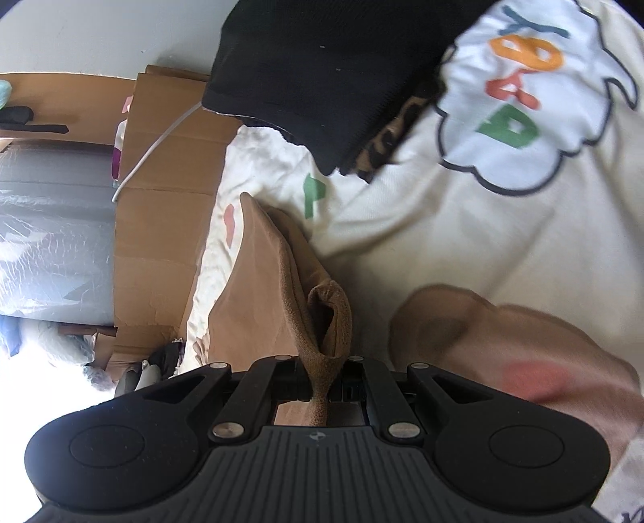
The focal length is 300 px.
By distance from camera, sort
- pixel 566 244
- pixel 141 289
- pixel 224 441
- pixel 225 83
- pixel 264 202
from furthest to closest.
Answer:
pixel 141 289
pixel 264 202
pixel 225 83
pixel 566 244
pixel 224 441

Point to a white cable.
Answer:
(157, 141)

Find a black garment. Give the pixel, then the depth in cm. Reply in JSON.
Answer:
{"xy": [323, 81], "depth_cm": 18.0}

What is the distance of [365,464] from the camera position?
47mm

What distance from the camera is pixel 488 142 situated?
0.13 meters

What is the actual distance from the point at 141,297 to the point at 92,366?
0.39 meters

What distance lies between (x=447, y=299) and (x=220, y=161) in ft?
1.63

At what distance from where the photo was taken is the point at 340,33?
159 millimetres

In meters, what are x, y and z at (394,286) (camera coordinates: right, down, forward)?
(0.048, 0.008, 0.188)

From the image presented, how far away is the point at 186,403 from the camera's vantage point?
0.06 meters

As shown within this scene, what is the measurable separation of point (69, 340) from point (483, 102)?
1.12 meters

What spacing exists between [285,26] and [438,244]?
0.671 feet

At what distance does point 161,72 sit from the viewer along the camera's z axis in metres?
0.34

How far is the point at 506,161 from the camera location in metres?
0.13

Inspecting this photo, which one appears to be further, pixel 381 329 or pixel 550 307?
pixel 381 329

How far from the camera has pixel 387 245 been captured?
7.64 inches

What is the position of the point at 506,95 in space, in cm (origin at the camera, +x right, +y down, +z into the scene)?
(10.6, -10.2, 12.4)

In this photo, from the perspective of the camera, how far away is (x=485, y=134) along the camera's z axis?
0.14 metres

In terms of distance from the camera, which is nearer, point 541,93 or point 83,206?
point 541,93
